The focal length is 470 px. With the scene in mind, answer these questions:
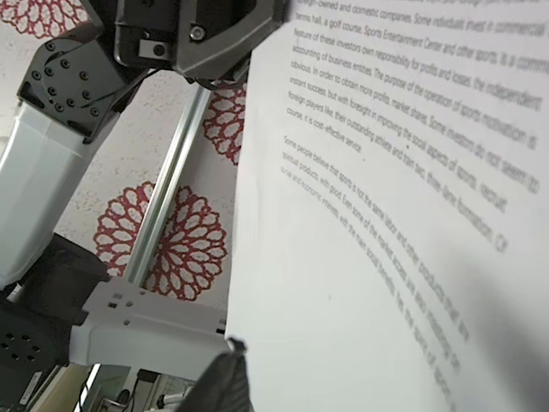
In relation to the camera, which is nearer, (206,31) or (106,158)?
(206,31)

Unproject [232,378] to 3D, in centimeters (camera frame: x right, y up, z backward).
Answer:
(-0.6, -2.8, -9.3)

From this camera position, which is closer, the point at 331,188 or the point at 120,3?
the point at 331,188

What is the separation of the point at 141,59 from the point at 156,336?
30.4 centimetres

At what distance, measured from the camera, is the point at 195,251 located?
2.605ft

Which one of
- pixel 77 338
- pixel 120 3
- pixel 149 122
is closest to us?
pixel 120 3

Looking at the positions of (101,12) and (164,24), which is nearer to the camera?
(164,24)

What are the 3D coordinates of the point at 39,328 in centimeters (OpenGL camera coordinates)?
(-19.5, -9.2, -48.1)

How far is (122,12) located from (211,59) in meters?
0.055

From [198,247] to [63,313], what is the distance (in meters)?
0.309

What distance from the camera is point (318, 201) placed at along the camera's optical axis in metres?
0.183

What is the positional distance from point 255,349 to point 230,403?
0.543 ft

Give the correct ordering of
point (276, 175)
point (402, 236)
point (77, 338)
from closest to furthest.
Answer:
1. point (402, 236)
2. point (276, 175)
3. point (77, 338)

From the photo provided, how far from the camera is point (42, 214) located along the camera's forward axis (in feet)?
1.412

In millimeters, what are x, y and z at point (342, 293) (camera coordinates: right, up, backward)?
(25, -28, -170)

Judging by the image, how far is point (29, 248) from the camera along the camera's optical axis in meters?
0.454

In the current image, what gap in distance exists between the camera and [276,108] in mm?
218

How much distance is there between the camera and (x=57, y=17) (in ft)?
2.384

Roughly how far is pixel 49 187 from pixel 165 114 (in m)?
0.334

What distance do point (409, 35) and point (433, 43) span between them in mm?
13

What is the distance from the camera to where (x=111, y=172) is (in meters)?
0.766

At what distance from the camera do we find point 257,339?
0.250 meters

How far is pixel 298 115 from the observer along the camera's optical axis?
0.645 ft
